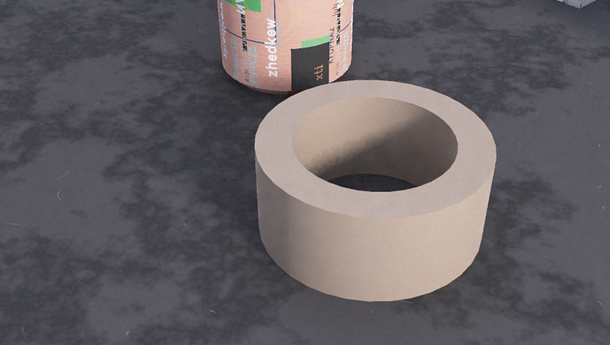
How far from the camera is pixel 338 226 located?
309 millimetres

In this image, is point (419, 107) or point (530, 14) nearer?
point (419, 107)

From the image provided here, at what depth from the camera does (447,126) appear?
0.358m

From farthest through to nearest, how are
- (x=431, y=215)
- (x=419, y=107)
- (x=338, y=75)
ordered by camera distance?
(x=338, y=75)
(x=419, y=107)
(x=431, y=215)

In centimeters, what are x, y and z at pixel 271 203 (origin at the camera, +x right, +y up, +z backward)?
(-1.5, -1.4, -33.2)

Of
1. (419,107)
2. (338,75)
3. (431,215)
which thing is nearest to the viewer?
(431,215)

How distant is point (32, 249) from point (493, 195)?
0.230m

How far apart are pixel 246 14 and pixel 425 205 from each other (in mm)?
186

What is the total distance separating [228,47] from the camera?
46.5cm

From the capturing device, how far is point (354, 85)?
385mm

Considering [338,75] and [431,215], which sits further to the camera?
[338,75]

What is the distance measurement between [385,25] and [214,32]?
12.3 centimetres

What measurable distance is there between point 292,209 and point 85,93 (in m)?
0.214

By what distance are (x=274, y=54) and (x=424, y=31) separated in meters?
0.141

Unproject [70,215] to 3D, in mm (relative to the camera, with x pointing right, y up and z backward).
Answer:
(-118, -21, -379)

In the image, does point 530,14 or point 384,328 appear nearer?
point 384,328

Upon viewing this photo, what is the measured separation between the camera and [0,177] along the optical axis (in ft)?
1.326

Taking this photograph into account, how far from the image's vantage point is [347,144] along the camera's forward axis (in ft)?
1.287

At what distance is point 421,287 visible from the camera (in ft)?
1.086

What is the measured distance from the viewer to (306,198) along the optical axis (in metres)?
0.313

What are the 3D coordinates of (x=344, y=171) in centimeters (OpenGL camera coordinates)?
(2.1, 0.1, -40.2)

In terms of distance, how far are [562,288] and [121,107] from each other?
0.897 feet

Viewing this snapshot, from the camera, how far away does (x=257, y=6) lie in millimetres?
432
